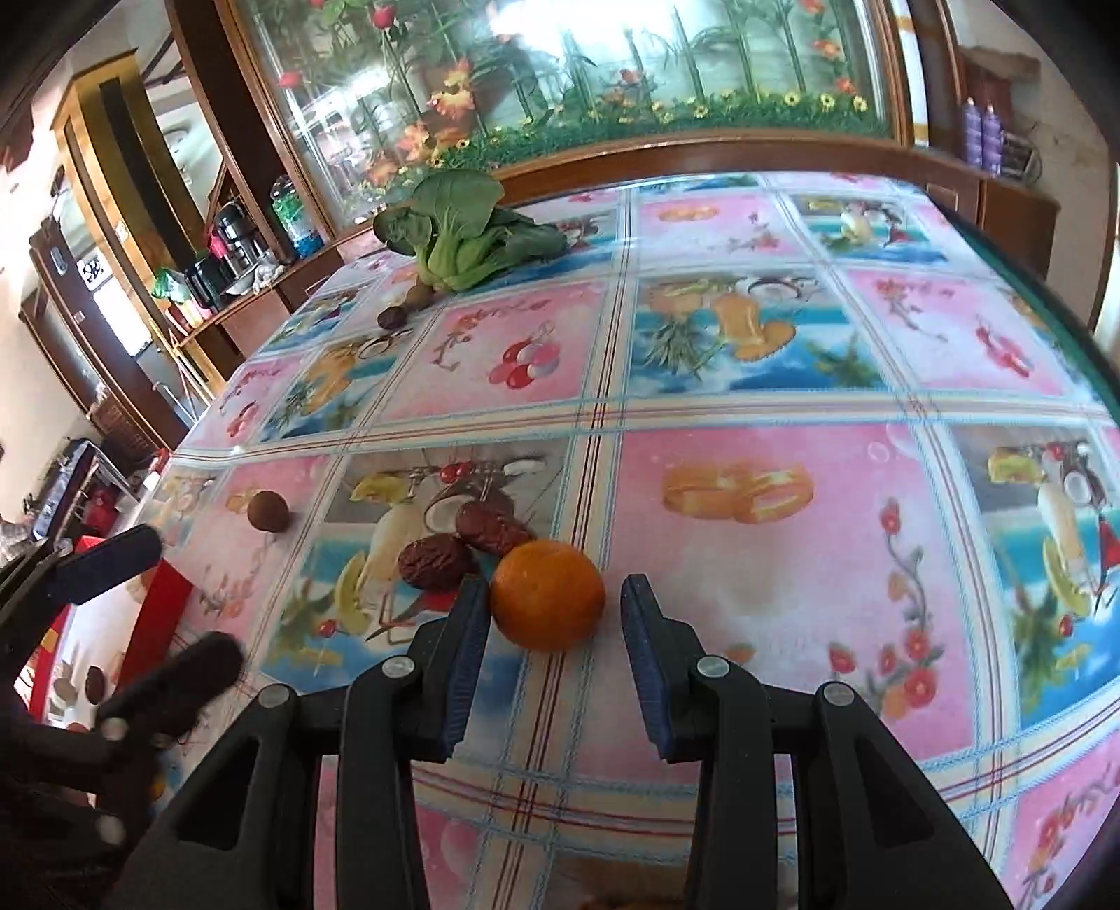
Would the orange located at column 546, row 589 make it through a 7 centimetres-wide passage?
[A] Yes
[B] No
A
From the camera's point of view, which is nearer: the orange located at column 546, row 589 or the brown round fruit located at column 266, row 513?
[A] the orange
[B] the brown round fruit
A
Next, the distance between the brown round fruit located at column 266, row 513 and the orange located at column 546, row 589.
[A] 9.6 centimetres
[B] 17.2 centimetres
B
